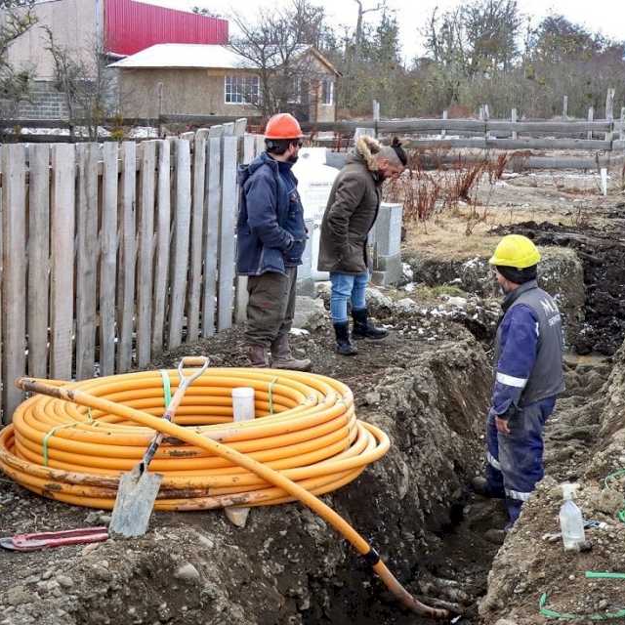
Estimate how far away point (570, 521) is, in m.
4.67
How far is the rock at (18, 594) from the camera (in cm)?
370.7
